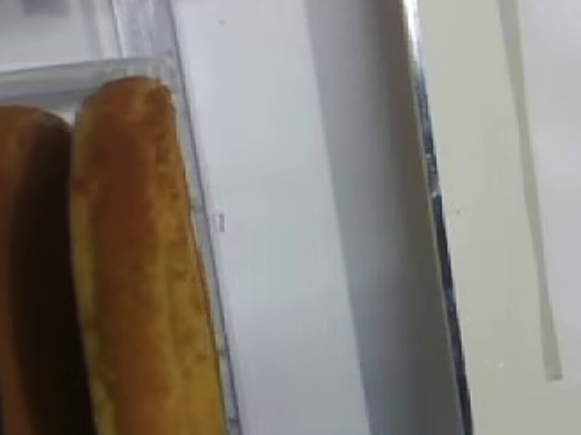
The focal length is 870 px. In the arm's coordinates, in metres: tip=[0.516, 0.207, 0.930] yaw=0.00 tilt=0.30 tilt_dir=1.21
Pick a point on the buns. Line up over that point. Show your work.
Buns: at (147, 361)
Going straight down, the gripper lands at: (254, 241)
Offset right in the image ≈ -0.022 m
Offset up in the image ≈ 0.002 m
Image right, in the arm's axes = (cos(yaw), sin(yaw)) = (cos(0.00), sin(0.00)) = (1.000, 0.000)
Image up, in the arm's axes = (-sin(yaw), cos(yaw)) = (0.000, 1.000)
Move = offset right × image right + offset up × image up = -0.022 × (1.000, 0.000) + 0.002 × (0.000, 1.000) = (-0.022, 0.002) m
New position = tip + move = (0.516, 0.207) + (-0.022, 0.002) = (0.494, 0.209) m
Distance to move = √((-0.022)² + 0.002²) = 0.022 m
Lined up before moving (within 0.02 m)? 0.022 ≥ 0.02, so no
